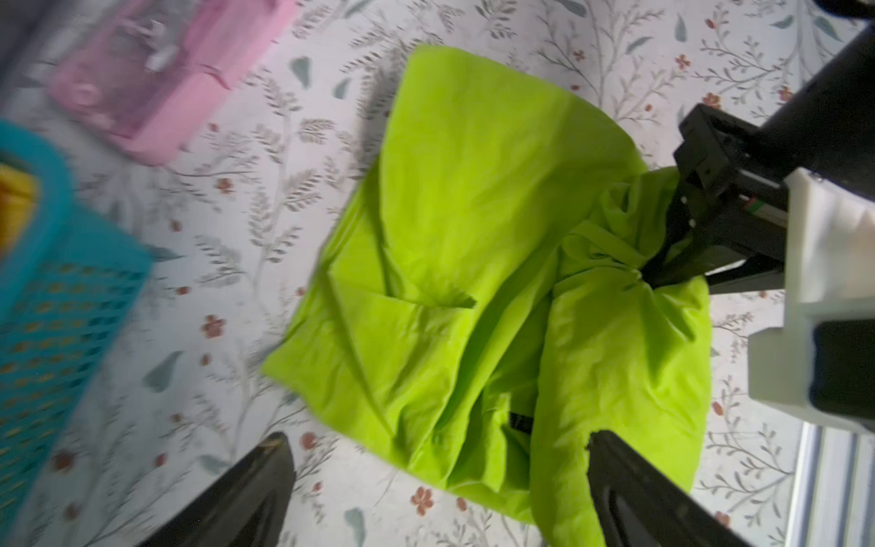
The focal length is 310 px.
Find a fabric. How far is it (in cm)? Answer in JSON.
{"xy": [478, 308], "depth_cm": 23.1}
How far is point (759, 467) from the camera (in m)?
0.24
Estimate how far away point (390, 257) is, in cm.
23.5
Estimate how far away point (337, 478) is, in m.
0.22
